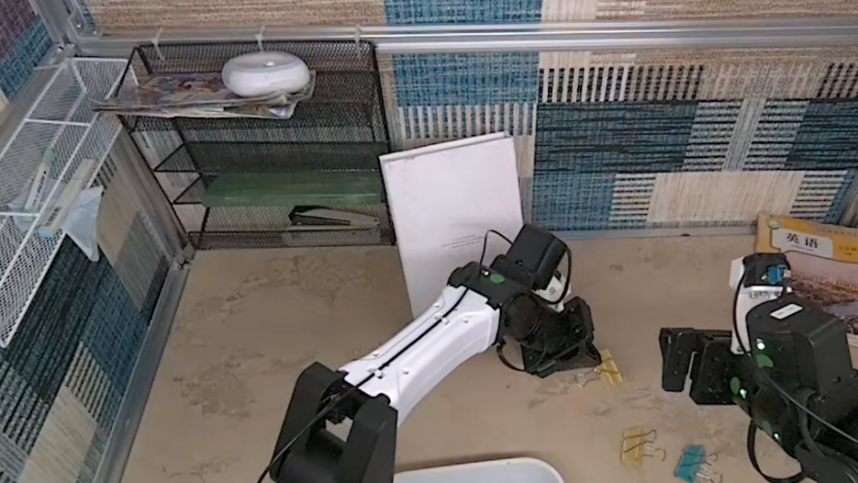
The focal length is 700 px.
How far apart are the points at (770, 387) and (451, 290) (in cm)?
31.3
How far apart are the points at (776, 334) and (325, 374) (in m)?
0.363
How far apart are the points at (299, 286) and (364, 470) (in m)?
0.667
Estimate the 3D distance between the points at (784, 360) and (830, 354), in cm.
3.2
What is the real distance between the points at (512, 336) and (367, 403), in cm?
28.1
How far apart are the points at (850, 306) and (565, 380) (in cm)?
47.9
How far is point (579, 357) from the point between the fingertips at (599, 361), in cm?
8.2
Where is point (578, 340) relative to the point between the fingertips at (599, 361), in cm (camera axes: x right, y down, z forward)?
-4.0, -3.3, -9.0
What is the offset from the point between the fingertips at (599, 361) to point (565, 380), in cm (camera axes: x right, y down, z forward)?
-3.2, 3.9, 11.8
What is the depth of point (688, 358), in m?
0.662
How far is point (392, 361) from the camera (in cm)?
61.4
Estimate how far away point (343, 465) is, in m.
0.569
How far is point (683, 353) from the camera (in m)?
0.659
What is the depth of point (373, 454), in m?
0.556
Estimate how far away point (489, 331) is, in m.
0.698
